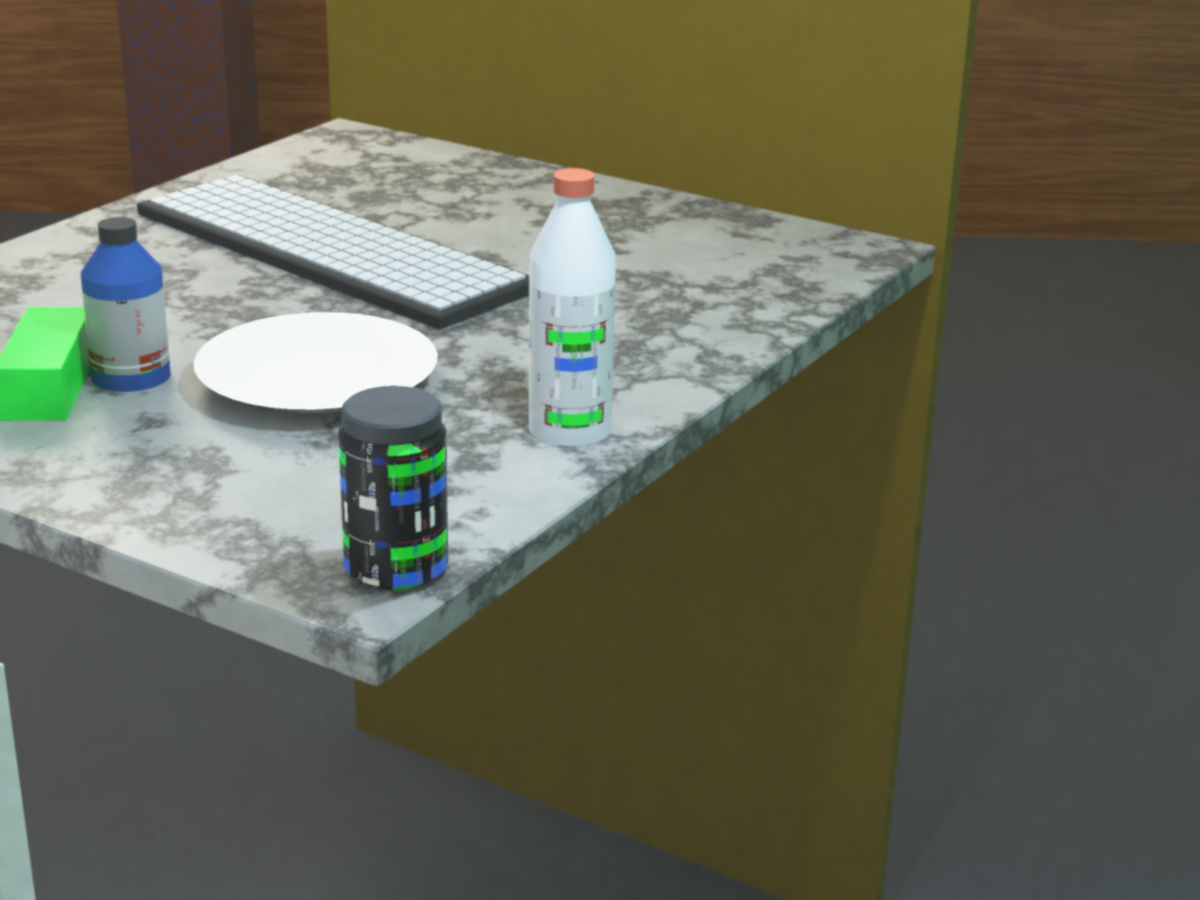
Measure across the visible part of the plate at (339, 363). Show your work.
Real span ≈ 19.6 cm
Opposite edges: (194, 363), (435, 363)
Span in the image = 435 − 194 = 241 px
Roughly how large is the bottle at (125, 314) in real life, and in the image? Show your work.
Real span ≈ 14.1 cm
Opposite edges: (115, 217), (133, 391)
Span in the image = √((133 − 115)² + (391 − 217)²) = 175 px
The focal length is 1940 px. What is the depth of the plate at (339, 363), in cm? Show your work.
Depth = focal length × real span / span in the image = 1940 × 19.6 / 241 = 157.8 cm
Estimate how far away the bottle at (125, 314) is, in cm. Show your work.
Depth = focal length × real span / span in the image = 1940 × 14.1 / 175 = 156.3 cm
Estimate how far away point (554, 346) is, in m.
1.47
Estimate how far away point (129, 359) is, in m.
1.57
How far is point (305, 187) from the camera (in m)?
2.05
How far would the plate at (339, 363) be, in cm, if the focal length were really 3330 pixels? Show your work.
Depth = focal length × real span / span in the image = 3330 × 19.6 / 241 = 270.8 cm
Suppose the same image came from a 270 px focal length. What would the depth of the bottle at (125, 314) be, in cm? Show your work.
Depth = focal length × real span / span in the image = 270 × 14.1 / 175 = 21.8 cm
